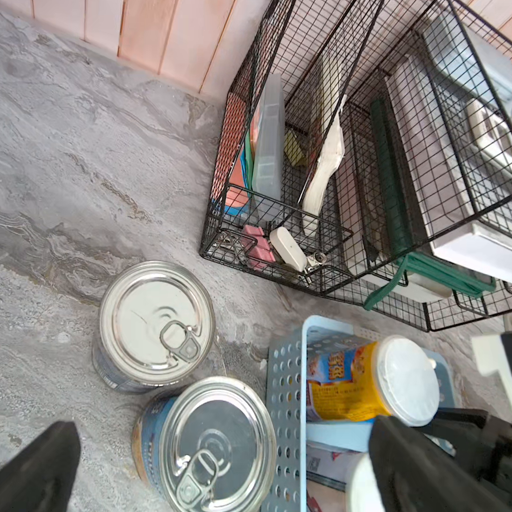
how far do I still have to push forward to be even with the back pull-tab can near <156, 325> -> 11.7 cm
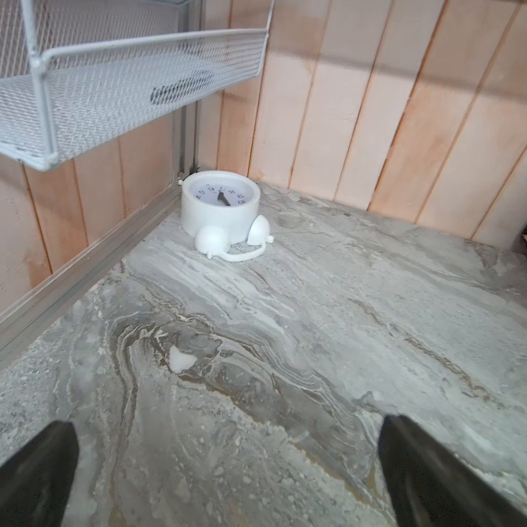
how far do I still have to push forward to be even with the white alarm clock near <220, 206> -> 24.5 cm
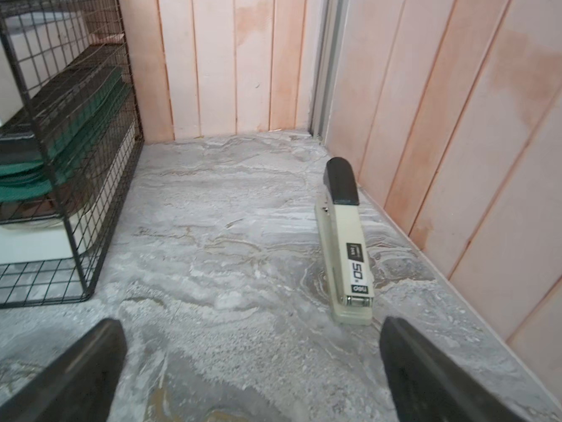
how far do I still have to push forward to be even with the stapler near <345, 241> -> 13.7 cm
